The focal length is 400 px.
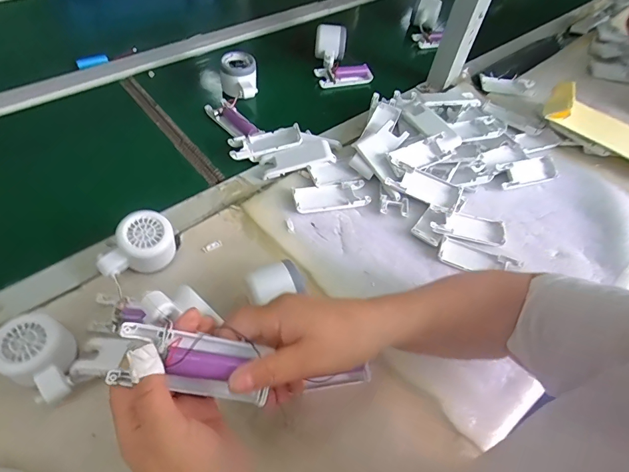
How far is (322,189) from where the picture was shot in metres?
0.548

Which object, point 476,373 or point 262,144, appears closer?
point 476,373

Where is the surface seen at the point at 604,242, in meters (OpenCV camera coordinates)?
(0.397, 0.010, 0.544)

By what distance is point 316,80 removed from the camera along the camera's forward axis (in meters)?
0.723

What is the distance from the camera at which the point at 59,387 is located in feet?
1.171

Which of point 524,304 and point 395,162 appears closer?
point 524,304

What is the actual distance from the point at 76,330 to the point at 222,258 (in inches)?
6.61

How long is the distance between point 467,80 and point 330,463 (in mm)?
680

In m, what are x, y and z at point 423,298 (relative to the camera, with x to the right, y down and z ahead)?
(0.089, 0.051, 0.324)

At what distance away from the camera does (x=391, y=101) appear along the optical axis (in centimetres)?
65.8

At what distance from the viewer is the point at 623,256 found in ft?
1.730

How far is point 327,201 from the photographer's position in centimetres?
53.8

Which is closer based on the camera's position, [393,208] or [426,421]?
[426,421]

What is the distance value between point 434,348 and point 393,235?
8.17 inches

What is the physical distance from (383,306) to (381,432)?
0.171 m

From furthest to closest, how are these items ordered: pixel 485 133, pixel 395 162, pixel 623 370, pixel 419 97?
1. pixel 419 97
2. pixel 485 133
3. pixel 395 162
4. pixel 623 370

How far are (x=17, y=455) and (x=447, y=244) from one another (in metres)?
0.496

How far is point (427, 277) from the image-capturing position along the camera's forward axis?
0.498m

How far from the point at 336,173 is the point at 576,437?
40.8 centimetres

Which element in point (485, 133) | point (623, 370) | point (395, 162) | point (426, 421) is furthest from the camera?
point (485, 133)

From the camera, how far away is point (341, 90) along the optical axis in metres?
0.700

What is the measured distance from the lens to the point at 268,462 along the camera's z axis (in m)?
0.364

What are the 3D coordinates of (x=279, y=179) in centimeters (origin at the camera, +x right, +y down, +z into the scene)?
(-4.9, -7.8, 55.4)
